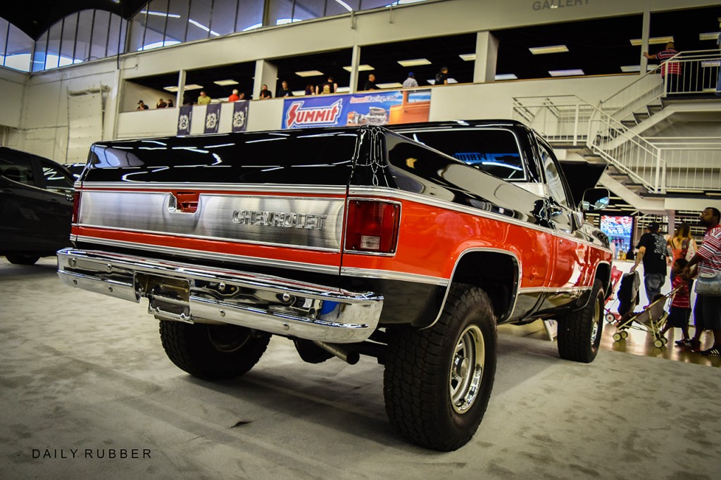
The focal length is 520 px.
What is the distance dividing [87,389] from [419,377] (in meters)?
2.03

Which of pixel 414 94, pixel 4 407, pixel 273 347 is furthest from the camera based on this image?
pixel 414 94

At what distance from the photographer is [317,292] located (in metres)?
2.07

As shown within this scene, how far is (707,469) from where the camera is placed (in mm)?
2723

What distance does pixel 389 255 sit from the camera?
6.98 feet

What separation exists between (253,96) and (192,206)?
19074mm

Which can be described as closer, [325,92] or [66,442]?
[66,442]

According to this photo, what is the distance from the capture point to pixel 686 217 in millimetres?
14148

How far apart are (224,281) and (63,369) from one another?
1943mm

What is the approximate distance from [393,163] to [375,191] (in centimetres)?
18

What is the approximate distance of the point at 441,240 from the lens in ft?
7.79

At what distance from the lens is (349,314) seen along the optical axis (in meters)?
2.03

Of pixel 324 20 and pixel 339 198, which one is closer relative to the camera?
pixel 339 198

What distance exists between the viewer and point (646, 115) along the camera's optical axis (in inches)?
519

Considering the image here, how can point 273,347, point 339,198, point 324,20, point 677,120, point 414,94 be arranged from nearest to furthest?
point 339,198 < point 273,347 < point 677,120 < point 414,94 < point 324,20

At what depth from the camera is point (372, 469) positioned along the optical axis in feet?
7.81

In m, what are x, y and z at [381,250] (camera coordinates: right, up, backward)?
(0.08, -0.04, -2.12)

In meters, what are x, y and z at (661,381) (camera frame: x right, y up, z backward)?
(2.74, -1.29, -4.78)

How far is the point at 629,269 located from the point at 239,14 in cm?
1796

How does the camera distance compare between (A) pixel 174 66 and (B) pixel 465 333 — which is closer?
(B) pixel 465 333

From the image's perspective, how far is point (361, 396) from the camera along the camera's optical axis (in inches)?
139

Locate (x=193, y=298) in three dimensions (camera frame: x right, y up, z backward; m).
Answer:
(-0.75, -0.26, -2.36)

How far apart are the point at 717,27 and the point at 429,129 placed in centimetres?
1602
